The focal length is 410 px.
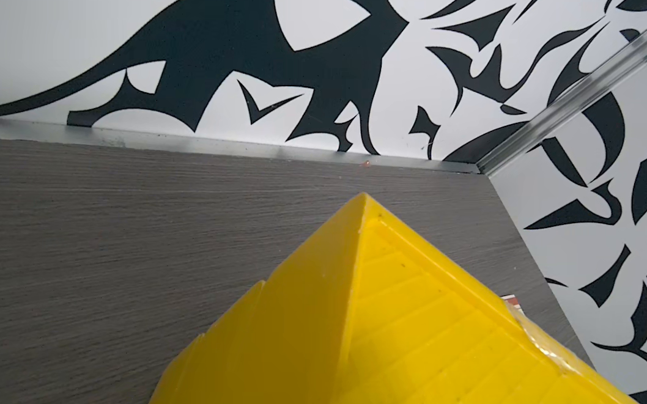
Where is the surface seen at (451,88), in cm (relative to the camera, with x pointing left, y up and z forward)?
(-18.4, 15.1, 60.9)

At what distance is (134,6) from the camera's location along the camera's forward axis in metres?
0.31

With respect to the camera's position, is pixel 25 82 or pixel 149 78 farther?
pixel 149 78

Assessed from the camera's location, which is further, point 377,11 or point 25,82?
point 377,11

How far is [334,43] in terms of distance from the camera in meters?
0.43

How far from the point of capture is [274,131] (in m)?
0.51

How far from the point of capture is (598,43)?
27.10 inches

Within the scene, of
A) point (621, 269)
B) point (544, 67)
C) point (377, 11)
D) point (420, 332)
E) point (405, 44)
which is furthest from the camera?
point (621, 269)

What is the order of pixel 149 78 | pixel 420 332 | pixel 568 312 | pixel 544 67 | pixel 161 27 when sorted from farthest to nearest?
pixel 568 312 → pixel 544 67 → pixel 149 78 → pixel 161 27 → pixel 420 332

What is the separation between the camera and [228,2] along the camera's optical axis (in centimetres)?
34.5

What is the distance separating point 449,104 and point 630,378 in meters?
0.58

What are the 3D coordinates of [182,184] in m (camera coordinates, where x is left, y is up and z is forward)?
(0.134, 0.015, 0.390)

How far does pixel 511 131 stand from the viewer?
83.8 centimetres

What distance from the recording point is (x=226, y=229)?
0.39m

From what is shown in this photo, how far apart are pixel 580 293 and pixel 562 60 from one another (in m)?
0.41

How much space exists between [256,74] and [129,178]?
6.15 inches

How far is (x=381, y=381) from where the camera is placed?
0.11 m

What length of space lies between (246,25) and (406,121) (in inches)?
12.80

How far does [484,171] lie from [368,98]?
46.4 cm

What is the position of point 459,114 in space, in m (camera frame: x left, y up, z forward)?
(-0.221, 0.130, 0.687)

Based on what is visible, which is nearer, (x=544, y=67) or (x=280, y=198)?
(x=280, y=198)

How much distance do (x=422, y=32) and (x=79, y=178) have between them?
380 mm

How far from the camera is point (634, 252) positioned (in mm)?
741
